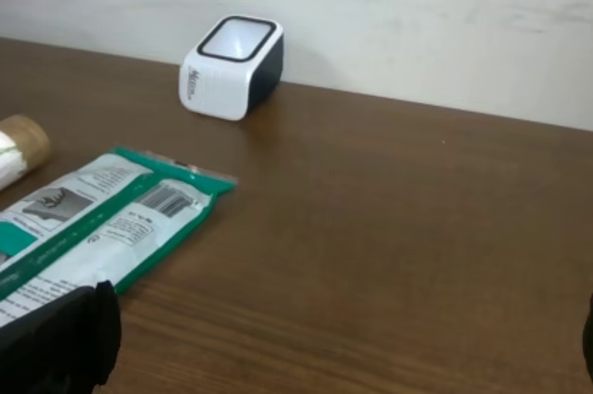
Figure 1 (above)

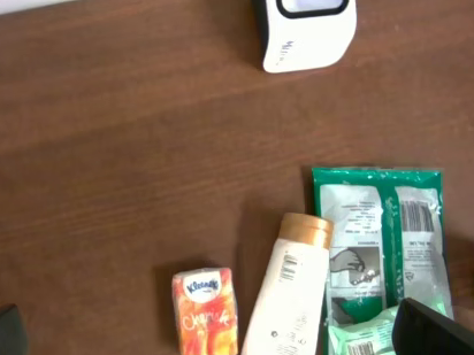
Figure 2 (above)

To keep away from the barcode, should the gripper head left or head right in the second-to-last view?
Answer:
Right
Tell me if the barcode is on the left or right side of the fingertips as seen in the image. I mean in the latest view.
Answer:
Right
